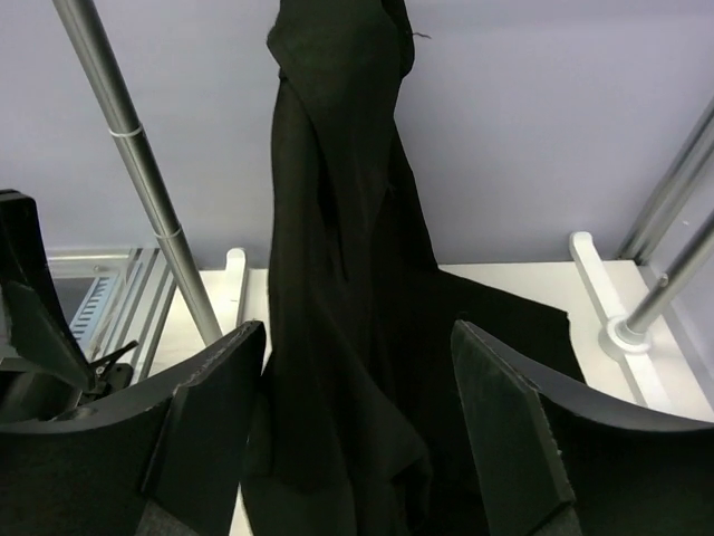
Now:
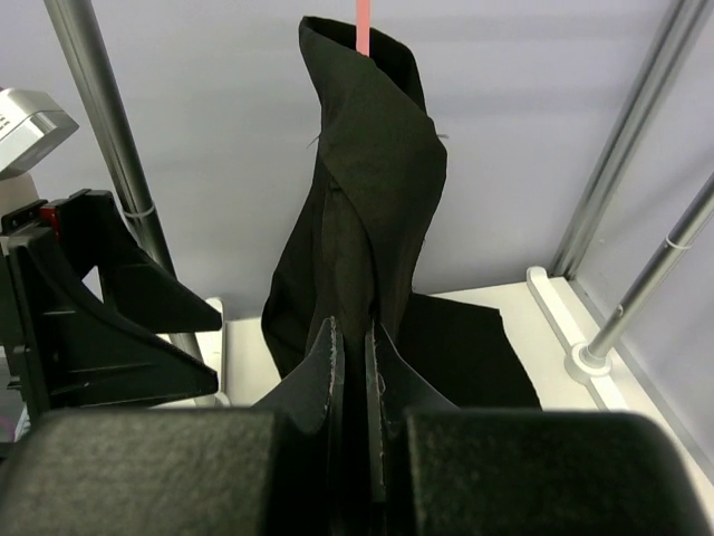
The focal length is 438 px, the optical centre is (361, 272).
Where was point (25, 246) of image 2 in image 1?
moved
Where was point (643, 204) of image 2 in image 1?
out of view
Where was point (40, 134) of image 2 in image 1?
moved
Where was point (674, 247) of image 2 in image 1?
out of view
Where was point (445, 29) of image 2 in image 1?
out of view
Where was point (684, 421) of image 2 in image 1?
out of view
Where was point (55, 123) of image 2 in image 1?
moved
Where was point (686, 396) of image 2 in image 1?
out of view
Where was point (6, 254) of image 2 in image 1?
out of view
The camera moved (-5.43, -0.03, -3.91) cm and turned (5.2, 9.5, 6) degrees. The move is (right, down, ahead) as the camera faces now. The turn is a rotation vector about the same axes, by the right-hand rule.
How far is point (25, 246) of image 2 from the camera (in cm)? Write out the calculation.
Same point in image 1: it moved, so can't triangulate
Depth by eye ≈ 18.4 cm
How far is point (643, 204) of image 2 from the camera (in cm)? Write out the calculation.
Same point in image 1: out of view, so can't triangulate
Depth by eye ≈ 61.7 cm
